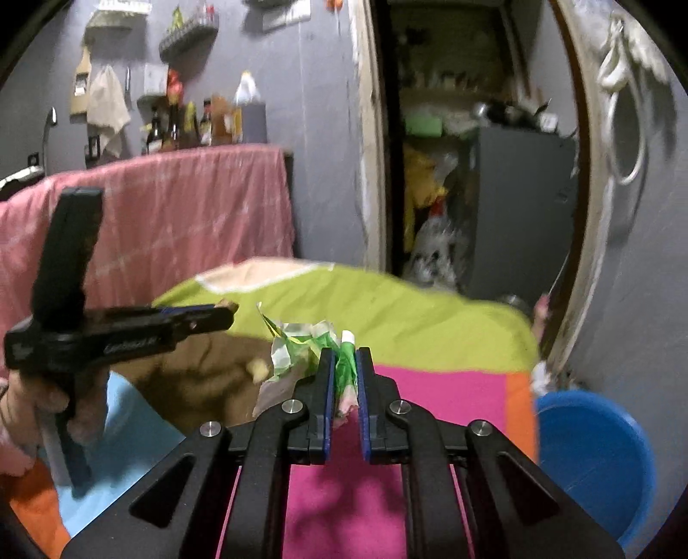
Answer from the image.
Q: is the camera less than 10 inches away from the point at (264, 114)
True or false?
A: false
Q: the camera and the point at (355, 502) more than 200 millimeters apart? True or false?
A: false
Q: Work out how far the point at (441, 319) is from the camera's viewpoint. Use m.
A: 0.271 meters
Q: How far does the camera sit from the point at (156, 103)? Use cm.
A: 62.2 centimeters
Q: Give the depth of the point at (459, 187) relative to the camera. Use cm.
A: 127.6 centimeters
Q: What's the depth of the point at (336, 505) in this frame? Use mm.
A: 121 millimeters
